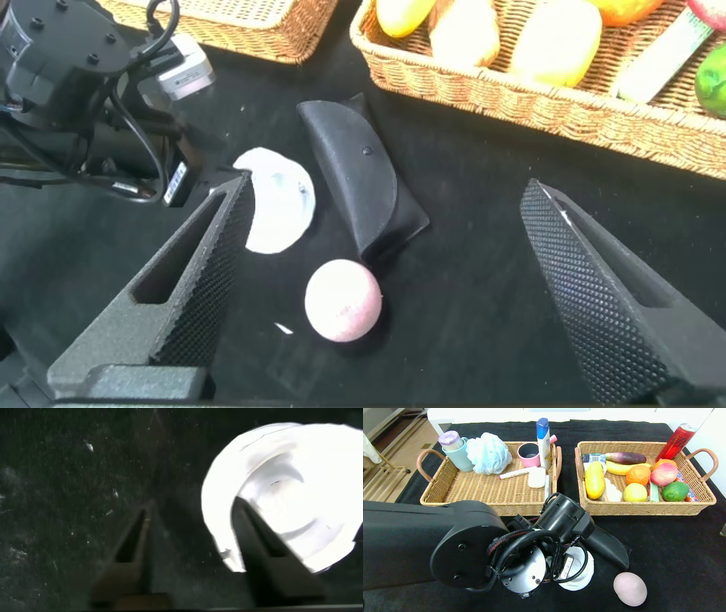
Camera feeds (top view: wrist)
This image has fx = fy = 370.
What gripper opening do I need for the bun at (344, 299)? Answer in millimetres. 67 millimetres
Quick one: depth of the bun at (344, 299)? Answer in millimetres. 304 millimetres
